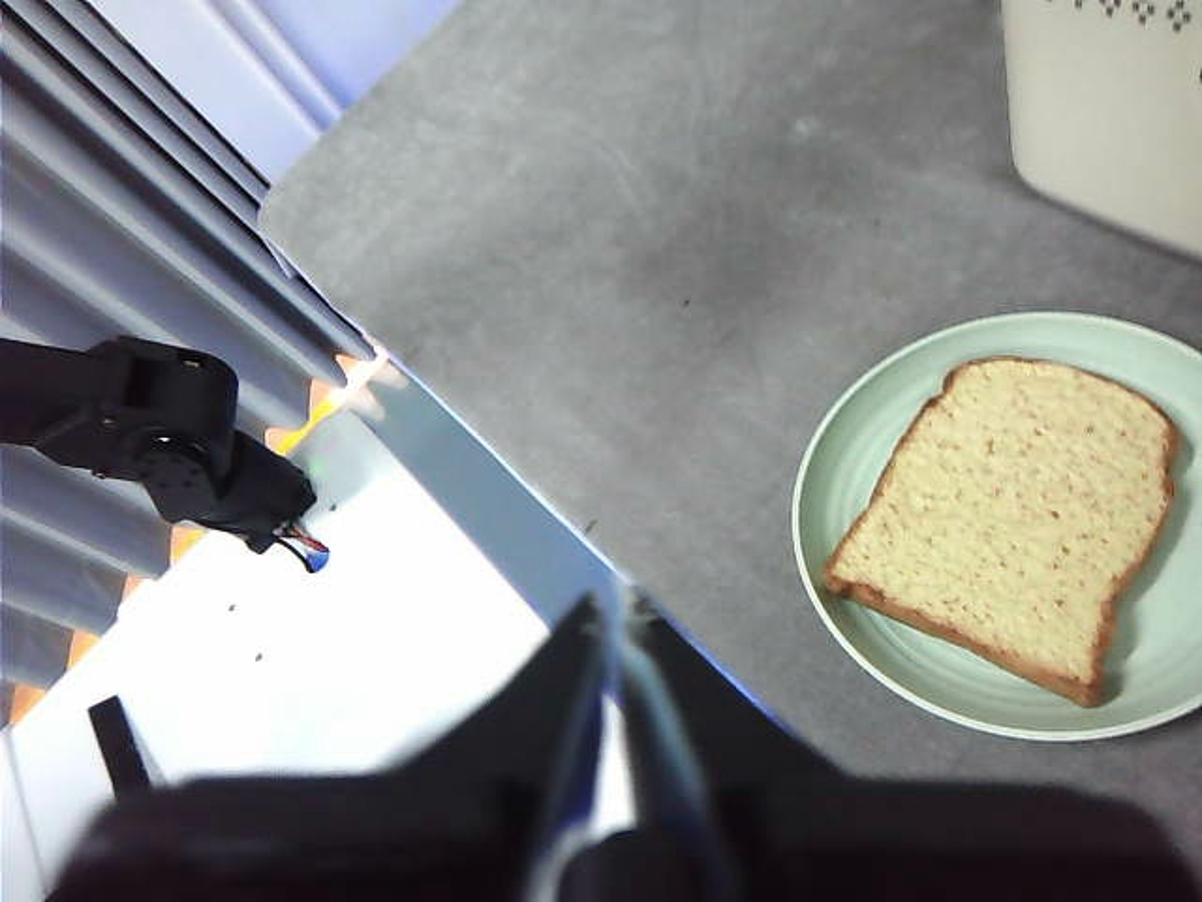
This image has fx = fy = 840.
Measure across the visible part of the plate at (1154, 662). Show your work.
Real span ~ 19.1 cm
Opposite edges: (997, 318), (997, 733)
Span in the image = 733 - 318 = 415 px
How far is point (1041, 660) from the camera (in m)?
0.336
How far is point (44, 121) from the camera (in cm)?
109.0
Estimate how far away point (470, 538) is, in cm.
51.4
